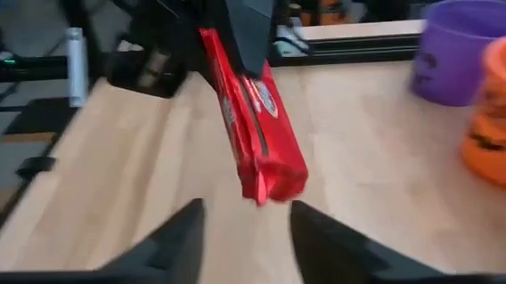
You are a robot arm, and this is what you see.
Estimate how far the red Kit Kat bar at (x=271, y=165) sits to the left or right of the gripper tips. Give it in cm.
Right 0.5 centimeters.
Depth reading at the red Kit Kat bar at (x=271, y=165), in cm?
About 9.6 centimeters.
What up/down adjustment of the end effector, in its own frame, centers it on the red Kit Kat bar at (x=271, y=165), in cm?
Up 2.1 centimeters.
